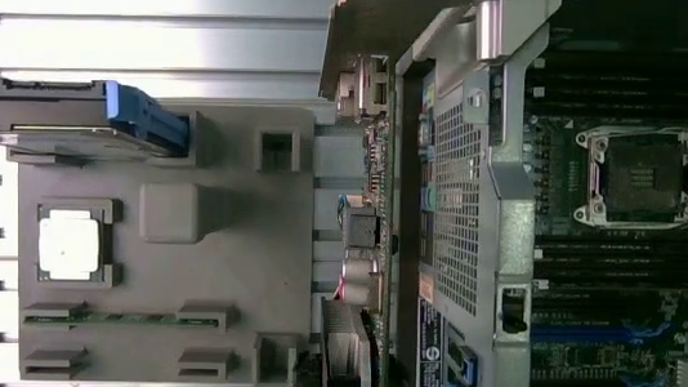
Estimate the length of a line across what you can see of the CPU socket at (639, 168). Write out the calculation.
Real span ≈ 7.5 cm
Edge pixels: (638, 229), (641, 127)
Span in pixels = sqrt((641 - 638)^2 + (229 - 127)^2) = 102 px
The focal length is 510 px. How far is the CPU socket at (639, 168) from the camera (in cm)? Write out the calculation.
Depth = focal length * real span / span in pixels = 510 * 7.5 / 102 = 37.5 cm
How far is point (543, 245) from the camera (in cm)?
37.0
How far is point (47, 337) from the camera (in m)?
0.377
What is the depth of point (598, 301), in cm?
37.5
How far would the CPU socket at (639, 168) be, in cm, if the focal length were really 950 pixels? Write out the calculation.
Depth = focal length * real span / span in pixels = 950 * 7.5 / 102 = 69.9 cm
